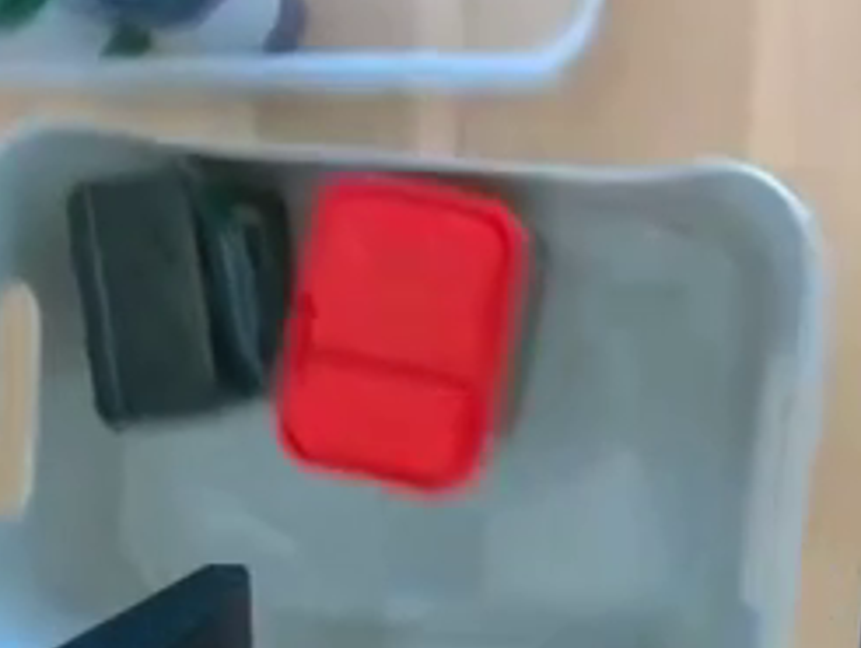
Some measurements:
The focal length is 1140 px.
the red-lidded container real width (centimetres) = 5
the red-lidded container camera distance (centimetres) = 24
